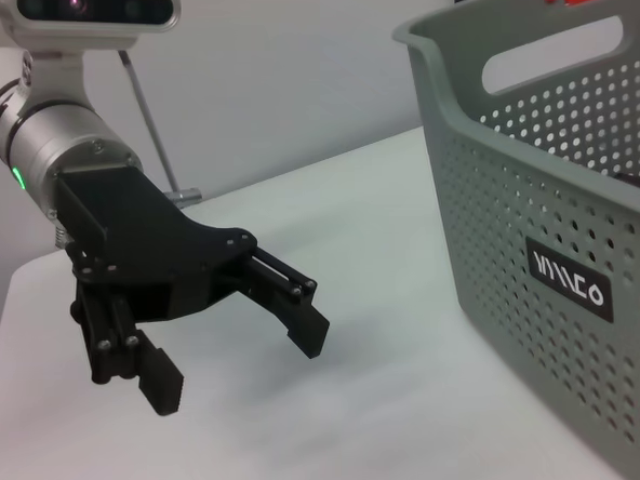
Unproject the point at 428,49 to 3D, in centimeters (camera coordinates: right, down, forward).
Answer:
(5.5, -9.7, 33.6)

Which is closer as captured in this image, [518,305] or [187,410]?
[518,305]

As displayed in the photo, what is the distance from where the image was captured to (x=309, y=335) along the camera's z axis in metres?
0.325

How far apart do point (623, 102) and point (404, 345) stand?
239 millimetres

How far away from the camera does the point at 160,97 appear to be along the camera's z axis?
70.1 cm

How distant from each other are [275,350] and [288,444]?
0.304 ft

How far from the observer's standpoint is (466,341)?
1.366 feet

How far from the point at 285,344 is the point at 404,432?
0.417ft

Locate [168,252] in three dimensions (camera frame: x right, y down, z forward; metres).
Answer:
(-0.070, 0.006, 0.305)

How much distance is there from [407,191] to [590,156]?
18.8 cm

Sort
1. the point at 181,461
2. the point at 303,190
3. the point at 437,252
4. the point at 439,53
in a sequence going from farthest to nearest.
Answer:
1. the point at 303,190
2. the point at 437,252
3. the point at 181,461
4. the point at 439,53

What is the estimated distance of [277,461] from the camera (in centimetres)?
36.9

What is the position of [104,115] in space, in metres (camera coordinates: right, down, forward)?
(-0.225, -0.130, 0.691)

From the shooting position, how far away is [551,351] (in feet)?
1.046

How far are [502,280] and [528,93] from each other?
0.160m

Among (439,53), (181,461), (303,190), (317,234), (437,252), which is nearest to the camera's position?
(439,53)

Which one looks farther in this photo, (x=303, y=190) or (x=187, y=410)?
(x=303, y=190)

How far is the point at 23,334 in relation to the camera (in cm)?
57.6

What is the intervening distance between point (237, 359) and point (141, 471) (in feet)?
0.331

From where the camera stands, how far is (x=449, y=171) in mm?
366

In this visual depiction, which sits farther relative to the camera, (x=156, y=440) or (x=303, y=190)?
(x=303, y=190)

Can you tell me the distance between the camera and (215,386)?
44.2 cm

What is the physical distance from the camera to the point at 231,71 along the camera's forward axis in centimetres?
70.8
